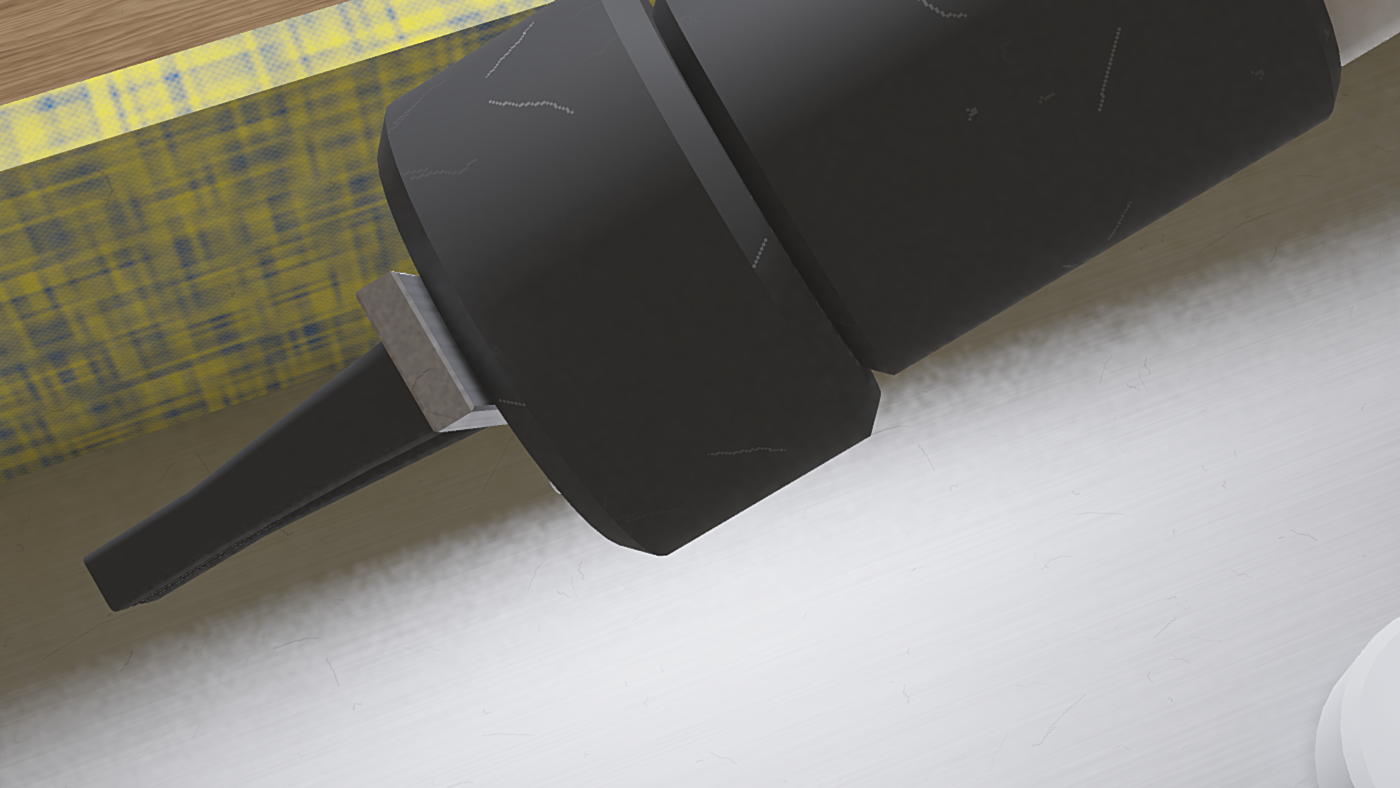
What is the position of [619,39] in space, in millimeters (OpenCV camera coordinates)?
(-10, -46, 280)

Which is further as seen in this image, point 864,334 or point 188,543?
point 188,543

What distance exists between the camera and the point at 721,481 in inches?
11.46

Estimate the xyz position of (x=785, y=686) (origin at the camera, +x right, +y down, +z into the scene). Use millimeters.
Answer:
(26, 89, 662)

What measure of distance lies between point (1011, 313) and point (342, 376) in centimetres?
45.6

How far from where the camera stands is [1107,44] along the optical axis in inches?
10.73

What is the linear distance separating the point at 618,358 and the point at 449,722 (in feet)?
1.307

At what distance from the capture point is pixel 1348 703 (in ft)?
2.065

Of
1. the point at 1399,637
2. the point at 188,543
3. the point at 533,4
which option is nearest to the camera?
the point at 188,543

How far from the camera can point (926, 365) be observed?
2.347 ft

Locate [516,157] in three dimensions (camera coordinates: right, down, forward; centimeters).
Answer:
(-2.3, -3.0, 27.8)

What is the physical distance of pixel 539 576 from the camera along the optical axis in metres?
0.677

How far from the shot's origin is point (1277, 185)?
751 mm

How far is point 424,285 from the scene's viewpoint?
11.08 inches

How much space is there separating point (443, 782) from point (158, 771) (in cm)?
8.5

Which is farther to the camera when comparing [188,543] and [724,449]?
[188,543]

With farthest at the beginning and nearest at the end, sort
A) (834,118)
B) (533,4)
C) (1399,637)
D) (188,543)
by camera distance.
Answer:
(1399,637), (533,4), (188,543), (834,118)

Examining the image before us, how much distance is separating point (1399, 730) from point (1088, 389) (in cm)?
15.1

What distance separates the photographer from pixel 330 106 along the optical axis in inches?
23.21

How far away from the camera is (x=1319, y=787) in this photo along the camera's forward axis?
64.7 cm

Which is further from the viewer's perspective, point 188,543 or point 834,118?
point 188,543

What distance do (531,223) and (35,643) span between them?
1.442 feet

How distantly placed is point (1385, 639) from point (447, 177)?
0.438 meters
